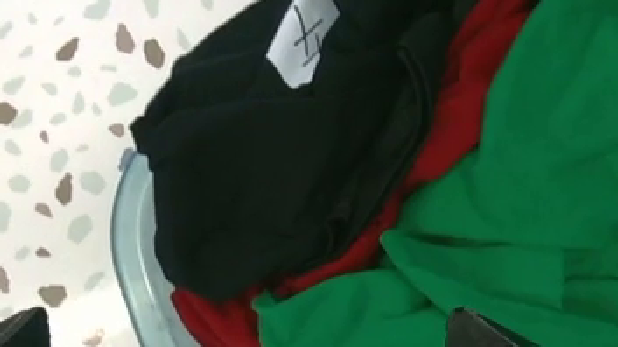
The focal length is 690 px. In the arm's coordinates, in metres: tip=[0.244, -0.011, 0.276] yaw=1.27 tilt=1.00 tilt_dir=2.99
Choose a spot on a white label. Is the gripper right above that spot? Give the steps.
White label: pixel (301, 34)
Spot straight below the gripper: (329, 322)
Error right in the picture ≈ -0.009 m
Error up in the picture ≈ 0.127 m
Picture right, in the arm's axes = (cos(yaw), sin(yaw)) = (cos(1.27), sin(1.27)) = (0.296, 0.955)
Picture up, in the arm's axes = (-sin(yaw), cos(yaw)) = (-0.955, 0.296)
Move = error right * picture right + error up * picture up = -0.009 * (0.296, 0.955) + 0.127 * (-0.955, 0.296) = (-0.124, 0.029) m
New position = tip + move = (0.244, -0.011) + (-0.124, 0.029) = (0.120, 0.018) m
Distance to move = sqrt((-0.124)^2 + 0.029^2) = 0.127 m
Lined up (within 0.02 m)? 0.127 >= 0.02, so no
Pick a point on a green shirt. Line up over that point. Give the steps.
Green shirt: pixel (571, 200)
Spot straight below the gripper: (329, 322)
Error right in the picture ≈ 0.102 m
Error up in the picture ≈ 0.050 m
Picture right, in the arm's axes = (cos(yaw), sin(yaw)) = (cos(1.27), sin(1.27)) = (0.296, 0.955)
Picture up, in the arm's axes = (-sin(yaw), cos(yaw)) = (-0.955, 0.296)
Move = error right * picture right + error up * picture up = 0.102 * (0.296, 0.955) + 0.050 * (-0.955, 0.296) = (-0.018, 0.112) m
New position = tip + move = (0.244, -0.011) + (-0.018, 0.112) = (0.226, 0.101) m
Distance to move = sqrt((-0.018)^2 + 0.112^2) = 0.113 m
Lined up to begin with (within 0.02 m)? 0.113 >= 0.02, so no
